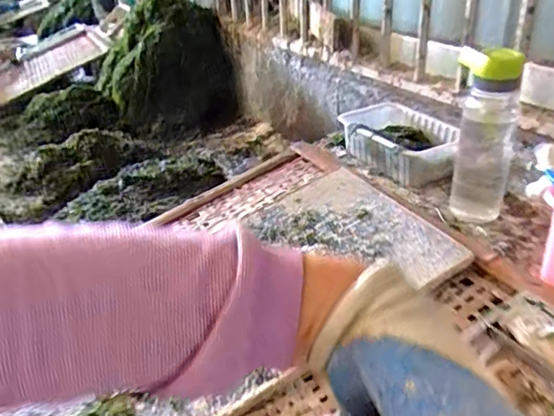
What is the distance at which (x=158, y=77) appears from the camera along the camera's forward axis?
207.0 centimetres

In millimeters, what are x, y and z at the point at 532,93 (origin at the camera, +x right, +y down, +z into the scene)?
(483, -216, 954)

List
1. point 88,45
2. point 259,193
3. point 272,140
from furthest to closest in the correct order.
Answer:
point 88,45 → point 272,140 → point 259,193

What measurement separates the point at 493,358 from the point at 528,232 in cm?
37.6

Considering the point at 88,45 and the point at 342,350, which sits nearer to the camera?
the point at 342,350

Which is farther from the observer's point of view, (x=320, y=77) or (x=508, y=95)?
(x=320, y=77)

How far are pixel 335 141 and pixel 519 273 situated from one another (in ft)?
1.995

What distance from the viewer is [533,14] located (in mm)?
865

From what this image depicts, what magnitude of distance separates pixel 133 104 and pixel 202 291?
2060 millimetres

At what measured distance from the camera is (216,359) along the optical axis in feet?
0.809

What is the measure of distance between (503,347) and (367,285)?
1.390 feet

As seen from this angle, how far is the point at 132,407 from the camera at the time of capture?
24.96 inches

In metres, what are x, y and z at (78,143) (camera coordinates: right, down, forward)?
(-0.626, -0.205, 1.592)

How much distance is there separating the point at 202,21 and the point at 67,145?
2.428 feet

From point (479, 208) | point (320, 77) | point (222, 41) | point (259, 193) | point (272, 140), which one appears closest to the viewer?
point (479, 208)

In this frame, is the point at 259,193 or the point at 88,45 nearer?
the point at 259,193

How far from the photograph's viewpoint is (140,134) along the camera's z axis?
1874 mm

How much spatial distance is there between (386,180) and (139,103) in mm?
1433

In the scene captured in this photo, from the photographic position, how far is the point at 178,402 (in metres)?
0.620

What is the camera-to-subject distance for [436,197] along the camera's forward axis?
38.34 inches

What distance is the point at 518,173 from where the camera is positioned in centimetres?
93.8

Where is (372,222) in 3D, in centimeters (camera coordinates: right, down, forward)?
(15.5, 2.3, 81.6)

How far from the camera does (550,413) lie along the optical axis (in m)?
0.519
